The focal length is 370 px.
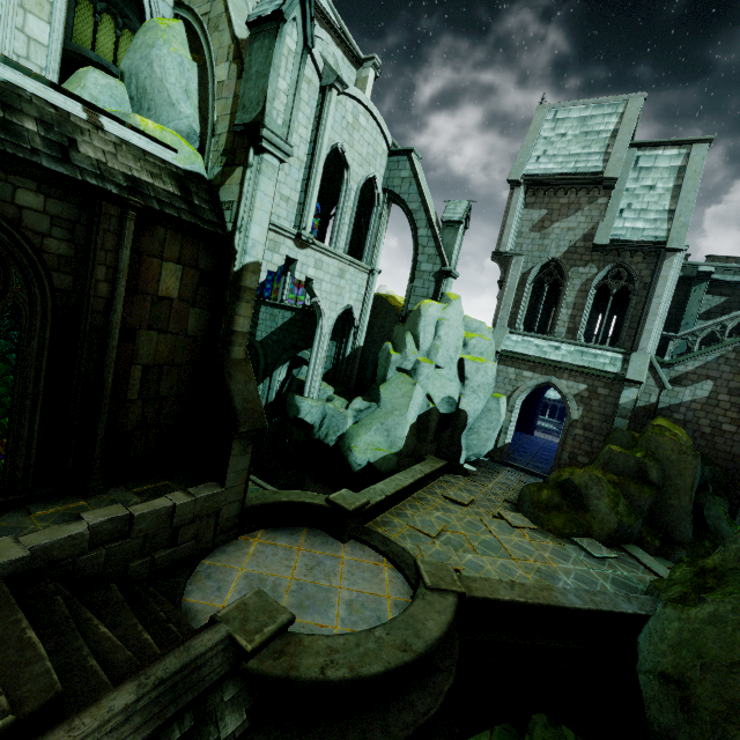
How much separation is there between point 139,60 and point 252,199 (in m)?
4.96

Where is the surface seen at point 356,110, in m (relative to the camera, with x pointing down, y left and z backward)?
(-12.05, 0.62, -17.17)

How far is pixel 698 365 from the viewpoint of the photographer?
1784cm

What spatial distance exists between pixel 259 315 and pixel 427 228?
12737 mm

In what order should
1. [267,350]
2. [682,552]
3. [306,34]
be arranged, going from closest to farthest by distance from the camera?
1. [306,34]
2. [682,552]
3. [267,350]

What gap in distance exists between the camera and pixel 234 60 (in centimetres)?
877

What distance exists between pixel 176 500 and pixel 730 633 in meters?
10.5

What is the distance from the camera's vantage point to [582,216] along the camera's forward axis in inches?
785

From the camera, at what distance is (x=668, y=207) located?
1847 centimetres

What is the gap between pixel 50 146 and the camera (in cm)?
613

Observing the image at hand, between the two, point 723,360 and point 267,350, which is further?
point 267,350

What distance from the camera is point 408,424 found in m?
16.4

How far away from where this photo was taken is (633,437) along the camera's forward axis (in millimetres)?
16641

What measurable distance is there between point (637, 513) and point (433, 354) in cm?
1024

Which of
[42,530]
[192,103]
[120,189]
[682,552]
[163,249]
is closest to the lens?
[42,530]

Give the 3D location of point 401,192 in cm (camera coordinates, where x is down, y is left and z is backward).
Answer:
(-934, -167, -1947)

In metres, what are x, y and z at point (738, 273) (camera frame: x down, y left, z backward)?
(-4.92, -18.77, -18.86)

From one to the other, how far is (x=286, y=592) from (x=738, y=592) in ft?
29.3

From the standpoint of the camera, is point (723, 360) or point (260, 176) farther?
point (723, 360)

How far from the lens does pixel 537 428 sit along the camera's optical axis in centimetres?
4262

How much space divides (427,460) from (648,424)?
1044 centimetres

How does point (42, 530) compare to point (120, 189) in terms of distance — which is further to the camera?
point (120, 189)

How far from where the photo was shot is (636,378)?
57.5 feet
